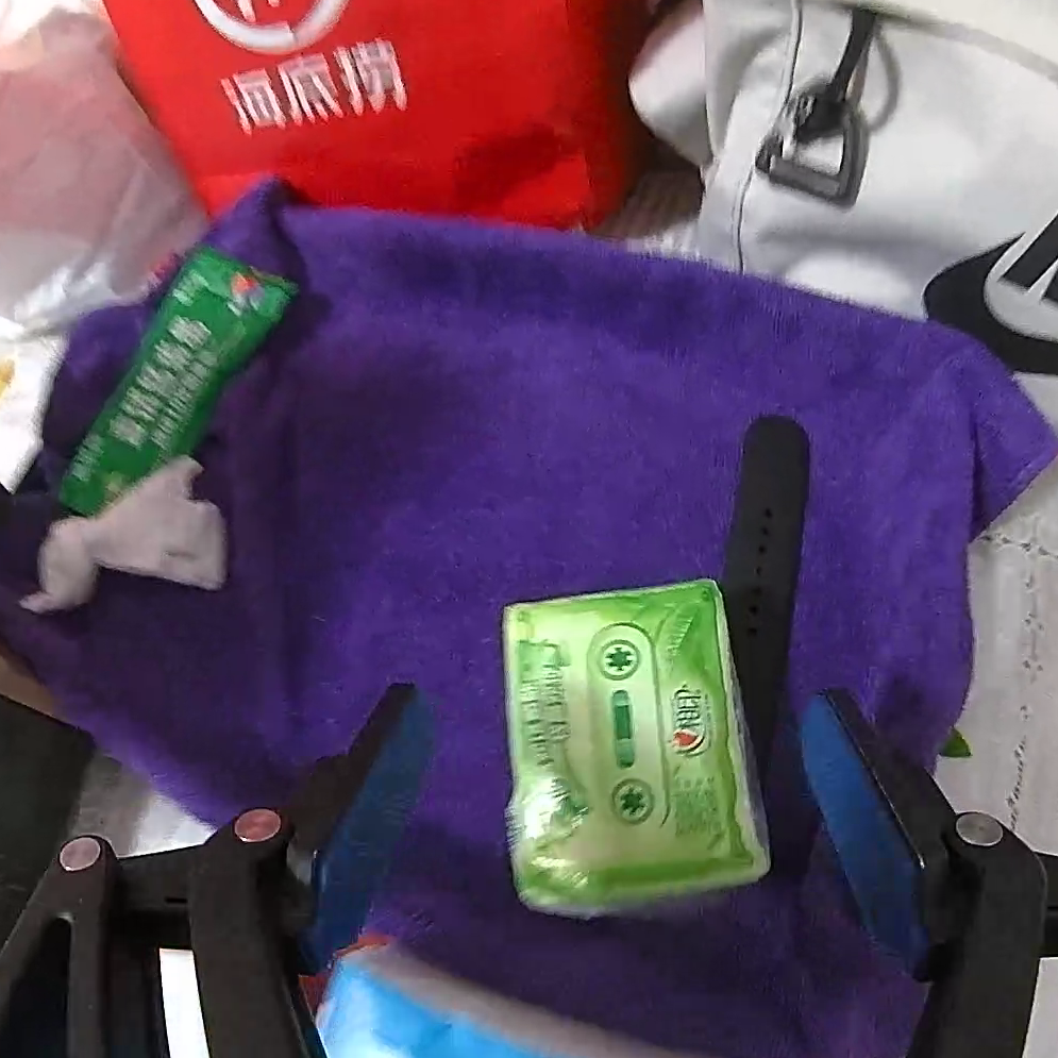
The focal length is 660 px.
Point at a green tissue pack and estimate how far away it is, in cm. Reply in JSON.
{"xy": [632, 766], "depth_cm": 13.4}
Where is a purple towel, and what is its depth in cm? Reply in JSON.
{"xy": [472, 420], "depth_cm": 21.9}
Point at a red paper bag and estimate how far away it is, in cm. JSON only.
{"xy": [359, 2], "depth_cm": 16.6}
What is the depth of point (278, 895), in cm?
6.4
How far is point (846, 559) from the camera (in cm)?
18.2
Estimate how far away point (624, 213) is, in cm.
27.7
